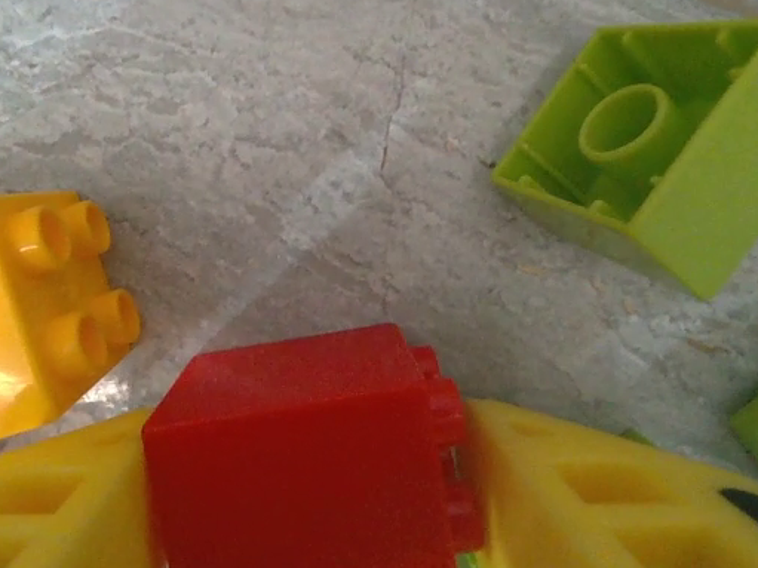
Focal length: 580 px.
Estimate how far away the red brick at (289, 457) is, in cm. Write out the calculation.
Real size ≈ 4.3 cm
Opposite edges: (147, 470), (466, 441)
Apparent size = √((466 - 147)² + (470 - 441)²) = 320 px
Depth = focal length × real size / apparent size = 580 × 4.3 / 320 = 7.8 cm
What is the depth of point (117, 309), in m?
0.095
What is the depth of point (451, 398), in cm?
8.1
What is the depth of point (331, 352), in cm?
9.4
